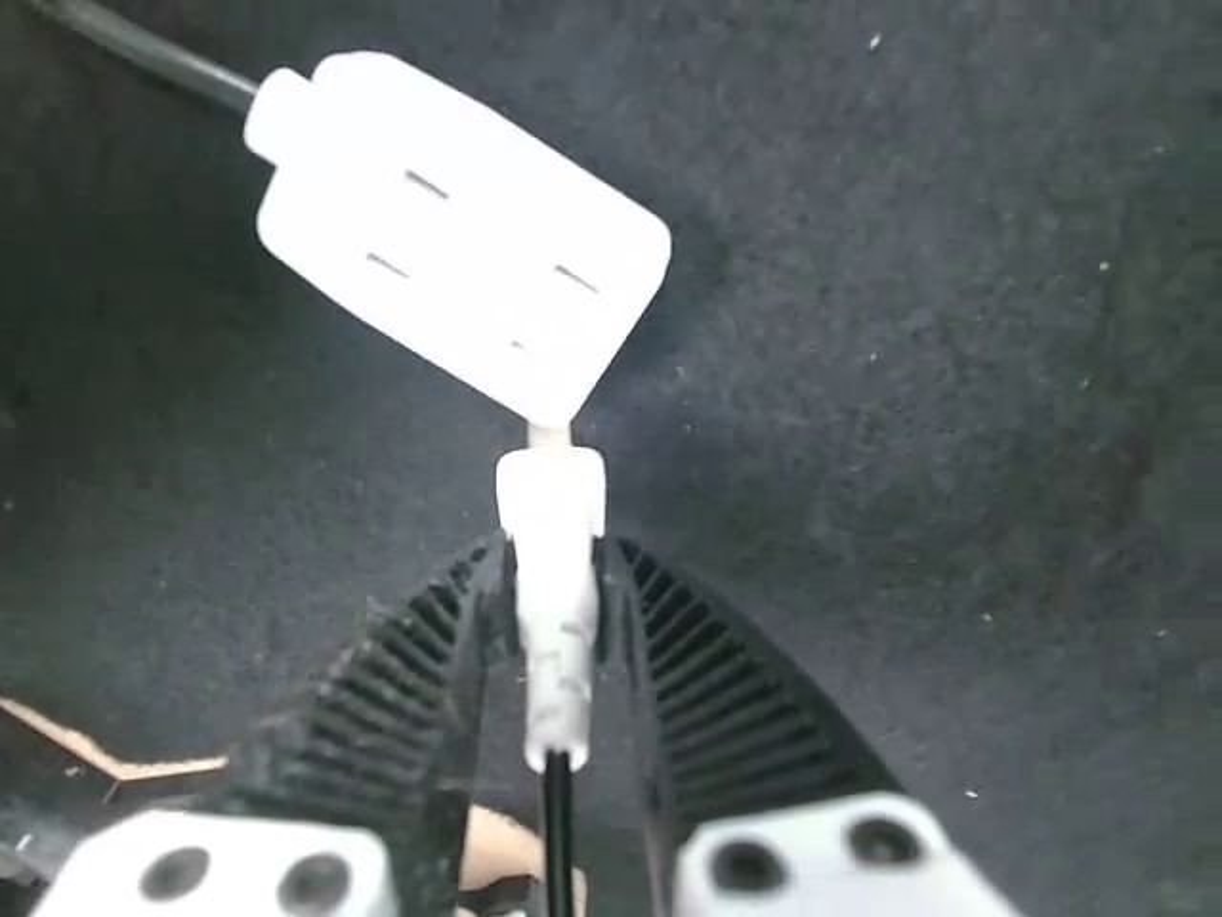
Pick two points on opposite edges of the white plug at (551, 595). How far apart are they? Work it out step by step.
Real span ≈ 4.3 cm
Edge pixels: (551, 442), (551, 749)
Apparent span = 749 - 442 = 307 px
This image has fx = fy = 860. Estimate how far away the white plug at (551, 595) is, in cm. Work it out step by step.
Distance = focal length · real span / apparent span = 860 · 4.3 / 307 = 12.0 cm
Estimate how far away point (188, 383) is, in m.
0.138
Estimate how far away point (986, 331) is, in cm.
13.0
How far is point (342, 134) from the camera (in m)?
0.109
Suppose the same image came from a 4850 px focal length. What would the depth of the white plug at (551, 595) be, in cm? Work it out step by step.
Distance = focal length · real span / apparent span = 4850 · 4.3 / 307 = 67.9 cm
